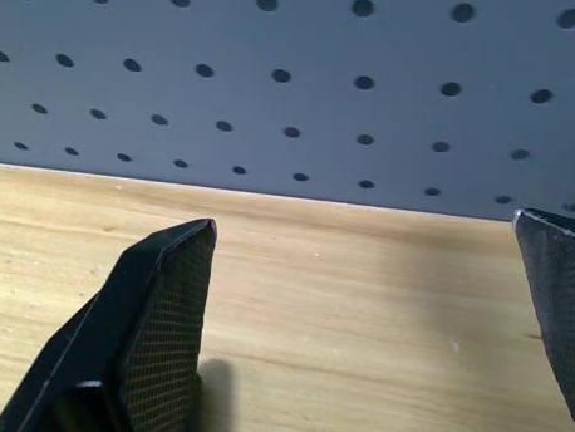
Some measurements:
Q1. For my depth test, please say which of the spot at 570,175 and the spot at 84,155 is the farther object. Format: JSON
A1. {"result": "spot at 84,155"}

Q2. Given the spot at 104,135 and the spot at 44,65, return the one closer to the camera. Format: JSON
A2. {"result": "spot at 44,65"}

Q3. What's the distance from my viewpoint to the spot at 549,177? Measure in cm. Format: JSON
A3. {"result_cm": 16.0}

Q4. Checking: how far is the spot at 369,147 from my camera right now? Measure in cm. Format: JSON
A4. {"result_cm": 17.3}

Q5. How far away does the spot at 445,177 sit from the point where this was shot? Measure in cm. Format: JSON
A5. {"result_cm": 17.8}

